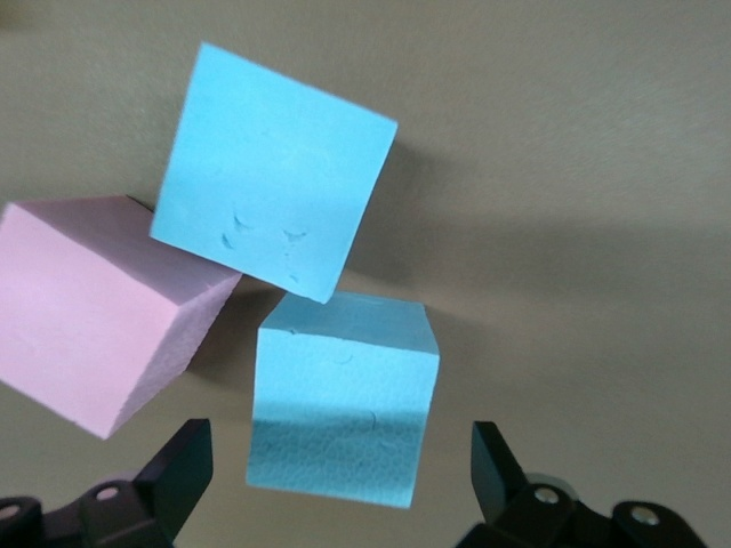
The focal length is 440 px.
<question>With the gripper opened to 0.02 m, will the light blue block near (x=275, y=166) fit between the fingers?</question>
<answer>nope</answer>
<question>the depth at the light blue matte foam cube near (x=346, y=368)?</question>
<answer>0.139 m</answer>
